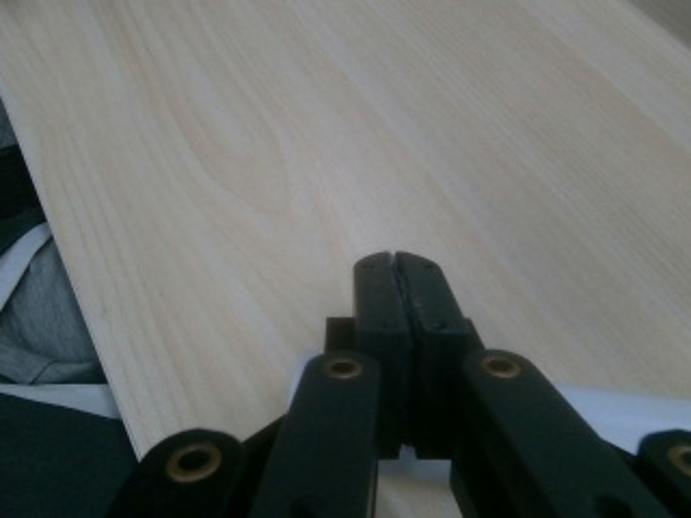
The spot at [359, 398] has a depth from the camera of 64 mm.
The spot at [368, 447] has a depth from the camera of 55 mm.
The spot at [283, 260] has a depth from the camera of 139 mm.
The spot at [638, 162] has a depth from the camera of 154 mm.
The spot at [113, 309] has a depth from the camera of 132 mm.
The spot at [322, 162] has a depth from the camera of 153 mm.
